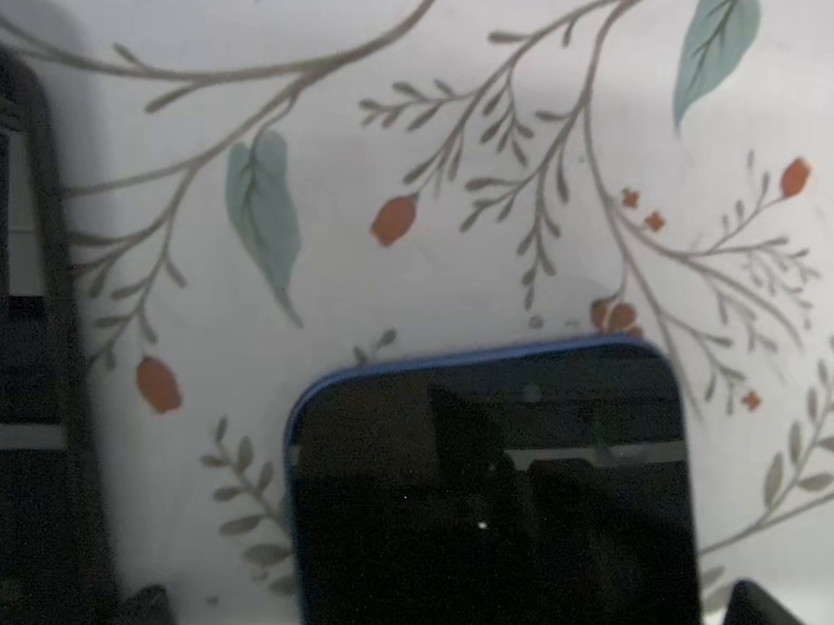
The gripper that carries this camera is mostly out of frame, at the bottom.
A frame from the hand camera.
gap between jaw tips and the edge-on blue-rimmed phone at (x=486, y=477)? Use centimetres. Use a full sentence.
The gap between the jaw tips and the edge-on blue-rimmed phone is about 2.2 cm.

